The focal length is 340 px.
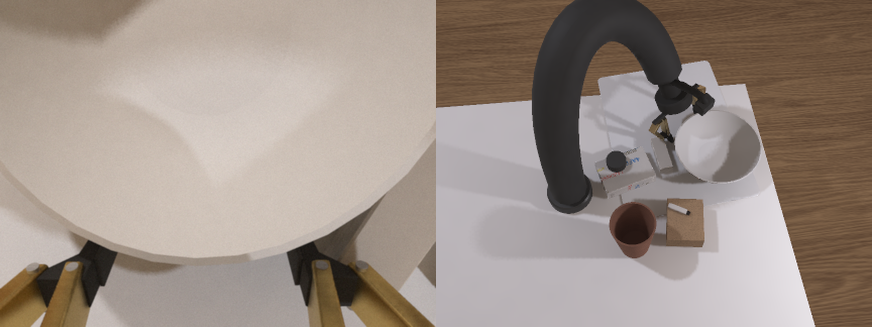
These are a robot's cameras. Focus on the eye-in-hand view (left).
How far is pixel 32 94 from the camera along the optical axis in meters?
0.140

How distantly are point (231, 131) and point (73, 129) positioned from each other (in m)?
0.069

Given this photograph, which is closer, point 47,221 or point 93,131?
point 93,131

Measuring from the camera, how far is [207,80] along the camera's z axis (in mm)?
153

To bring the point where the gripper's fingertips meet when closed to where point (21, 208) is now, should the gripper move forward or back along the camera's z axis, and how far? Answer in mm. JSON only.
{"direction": "forward", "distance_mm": 19}

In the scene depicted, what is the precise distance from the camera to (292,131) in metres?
0.144

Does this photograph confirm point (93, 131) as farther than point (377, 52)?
Yes

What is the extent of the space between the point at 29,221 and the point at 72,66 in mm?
87

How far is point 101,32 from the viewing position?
0.507ft

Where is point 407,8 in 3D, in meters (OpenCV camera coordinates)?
(0.066, -0.054, 0.117)

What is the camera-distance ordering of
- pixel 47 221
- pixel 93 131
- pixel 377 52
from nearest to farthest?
pixel 377 52, pixel 93 131, pixel 47 221

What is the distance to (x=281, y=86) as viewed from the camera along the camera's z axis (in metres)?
0.149

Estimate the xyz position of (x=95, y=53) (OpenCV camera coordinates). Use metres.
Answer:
(-0.056, -0.051, 0.155)

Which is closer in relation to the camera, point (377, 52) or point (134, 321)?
point (377, 52)

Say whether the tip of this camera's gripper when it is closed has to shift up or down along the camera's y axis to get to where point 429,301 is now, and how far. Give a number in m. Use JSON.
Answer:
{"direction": "down", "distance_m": 0.031}

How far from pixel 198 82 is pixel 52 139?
0.067 meters

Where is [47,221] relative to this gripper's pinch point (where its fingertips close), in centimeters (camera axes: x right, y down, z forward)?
(-8.2, -0.3, 1.9)

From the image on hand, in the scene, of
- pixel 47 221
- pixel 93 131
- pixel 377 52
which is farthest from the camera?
pixel 47 221

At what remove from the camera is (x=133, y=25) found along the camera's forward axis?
154mm

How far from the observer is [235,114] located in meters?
0.154

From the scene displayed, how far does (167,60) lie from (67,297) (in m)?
0.105

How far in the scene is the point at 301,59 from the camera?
0.479 ft

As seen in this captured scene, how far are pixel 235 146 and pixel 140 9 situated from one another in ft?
0.247

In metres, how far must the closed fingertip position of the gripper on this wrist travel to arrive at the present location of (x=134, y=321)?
0.066

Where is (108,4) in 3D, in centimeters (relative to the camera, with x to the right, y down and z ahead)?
(-5.0, -7.2, 15.3)

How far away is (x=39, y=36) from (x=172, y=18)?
5.7cm

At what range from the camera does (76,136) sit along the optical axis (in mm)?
145
